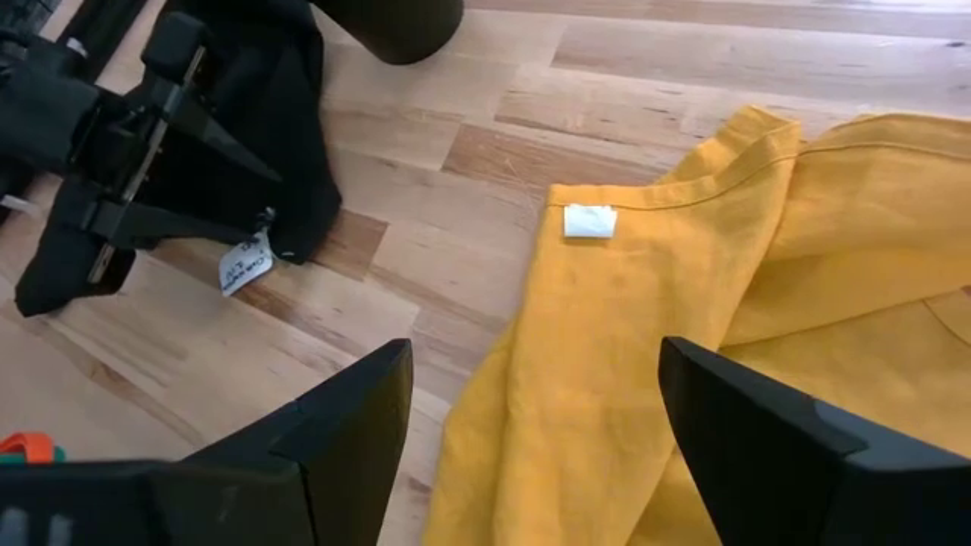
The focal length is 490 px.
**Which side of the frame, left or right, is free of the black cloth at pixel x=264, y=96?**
right

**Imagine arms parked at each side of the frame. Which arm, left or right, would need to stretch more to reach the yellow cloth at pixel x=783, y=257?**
left

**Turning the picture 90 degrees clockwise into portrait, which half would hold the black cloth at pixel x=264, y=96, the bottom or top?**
top

